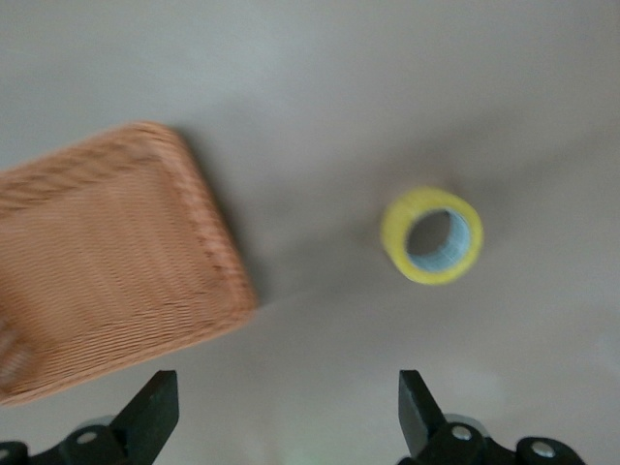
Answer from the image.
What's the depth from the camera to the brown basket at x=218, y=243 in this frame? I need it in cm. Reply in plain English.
39.0 cm from the camera.
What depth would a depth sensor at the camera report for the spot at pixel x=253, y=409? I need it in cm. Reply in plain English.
About 54.5 cm.
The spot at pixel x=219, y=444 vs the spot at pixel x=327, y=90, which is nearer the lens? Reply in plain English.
The spot at pixel x=327, y=90 sits closer.
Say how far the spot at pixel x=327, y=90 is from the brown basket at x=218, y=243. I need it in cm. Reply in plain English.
Around 20.5 cm.
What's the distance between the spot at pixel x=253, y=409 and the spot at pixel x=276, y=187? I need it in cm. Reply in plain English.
Approximately 32.9 cm.
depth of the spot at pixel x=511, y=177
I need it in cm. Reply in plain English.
46.4 cm or so.
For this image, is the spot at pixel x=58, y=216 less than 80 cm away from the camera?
yes
